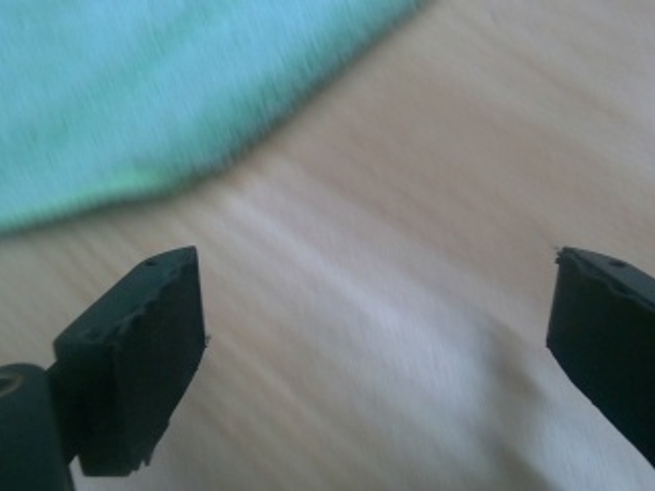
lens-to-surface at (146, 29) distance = 188 millimeters
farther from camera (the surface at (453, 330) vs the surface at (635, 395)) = the surface at (453, 330)
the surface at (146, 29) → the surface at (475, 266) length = 165 millimeters
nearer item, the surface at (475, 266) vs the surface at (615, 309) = the surface at (615, 309)
